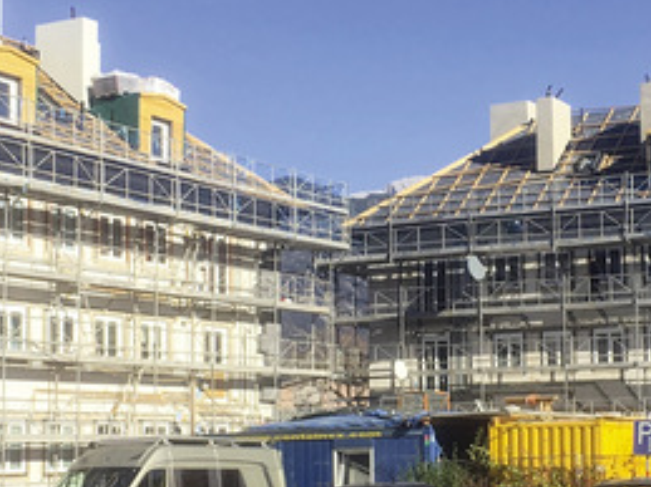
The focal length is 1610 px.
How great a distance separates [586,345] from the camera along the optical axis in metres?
49.5

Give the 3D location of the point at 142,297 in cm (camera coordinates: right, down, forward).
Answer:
(-505, 150, 4519)

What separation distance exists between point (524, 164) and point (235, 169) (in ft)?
35.2

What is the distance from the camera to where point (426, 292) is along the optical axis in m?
52.4

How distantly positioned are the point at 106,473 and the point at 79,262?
18119 mm

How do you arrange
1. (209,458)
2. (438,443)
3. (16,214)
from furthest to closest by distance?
1. (16,214)
2. (438,443)
3. (209,458)

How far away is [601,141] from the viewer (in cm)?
5346

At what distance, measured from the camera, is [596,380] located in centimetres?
4851

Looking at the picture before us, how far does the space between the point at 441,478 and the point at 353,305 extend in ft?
89.3

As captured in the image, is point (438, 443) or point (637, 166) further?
point (637, 166)

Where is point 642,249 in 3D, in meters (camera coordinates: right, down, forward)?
(9.73, 0.18, 49.02)

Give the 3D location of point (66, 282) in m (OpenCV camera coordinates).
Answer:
(-6.67, 1.02, 42.46)

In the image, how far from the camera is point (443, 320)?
5160 centimetres

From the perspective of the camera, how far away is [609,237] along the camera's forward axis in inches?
1897

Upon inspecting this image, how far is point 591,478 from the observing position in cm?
2833

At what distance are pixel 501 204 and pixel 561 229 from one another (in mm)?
2685

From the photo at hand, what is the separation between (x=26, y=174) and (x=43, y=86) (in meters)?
5.88

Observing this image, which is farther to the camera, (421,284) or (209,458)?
(421,284)

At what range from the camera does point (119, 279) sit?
43.5 meters

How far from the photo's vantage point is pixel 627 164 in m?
51.4

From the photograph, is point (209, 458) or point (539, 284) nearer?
point (209, 458)

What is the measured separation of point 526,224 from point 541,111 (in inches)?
193

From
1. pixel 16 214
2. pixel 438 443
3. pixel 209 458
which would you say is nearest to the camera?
pixel 209 458
